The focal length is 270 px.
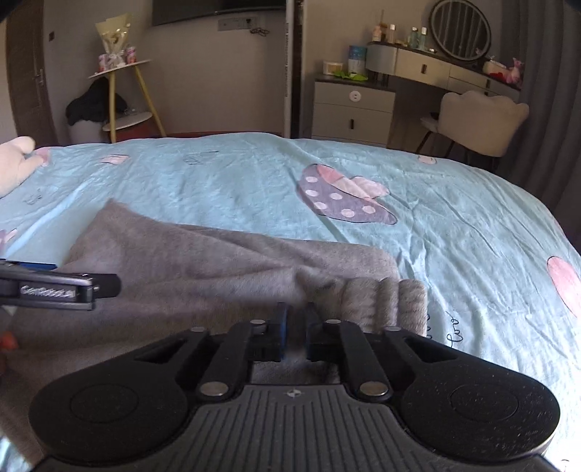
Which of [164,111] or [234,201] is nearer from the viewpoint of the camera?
[234,201]

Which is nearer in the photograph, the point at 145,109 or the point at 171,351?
the point at 171,351

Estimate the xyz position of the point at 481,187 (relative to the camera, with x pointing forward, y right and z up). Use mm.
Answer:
(376, 323, 100)

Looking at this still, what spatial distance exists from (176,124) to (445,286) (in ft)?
6.436

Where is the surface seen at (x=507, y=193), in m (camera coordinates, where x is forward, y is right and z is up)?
(0.370, 0.387, 0.094)

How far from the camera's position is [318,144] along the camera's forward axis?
434 millimetres

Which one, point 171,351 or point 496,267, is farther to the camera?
point 496,267

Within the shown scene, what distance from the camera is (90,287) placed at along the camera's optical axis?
0.132 metres

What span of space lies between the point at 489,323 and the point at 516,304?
0.057 metres

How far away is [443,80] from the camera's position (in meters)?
0.994

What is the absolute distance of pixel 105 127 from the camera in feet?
4.533

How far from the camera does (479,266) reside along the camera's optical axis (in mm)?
247

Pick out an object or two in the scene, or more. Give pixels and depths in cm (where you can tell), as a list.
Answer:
- bed sheet [454, 225]: 29.5 cm
- ribbed waistband [385, 301]
- pants [218, 261]: 16.5 cm
- yellow-legged stand [112, 109]: 130.4 cm
- white chair [479, 119]: 87.8 cm
- pale plush toy [15, 163]

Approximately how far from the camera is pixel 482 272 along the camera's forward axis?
24.1 centimetres

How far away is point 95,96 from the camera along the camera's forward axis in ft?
4.339

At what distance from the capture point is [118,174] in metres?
0.365

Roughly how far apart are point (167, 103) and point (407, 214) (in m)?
1.885

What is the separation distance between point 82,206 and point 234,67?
154.5 centimetres
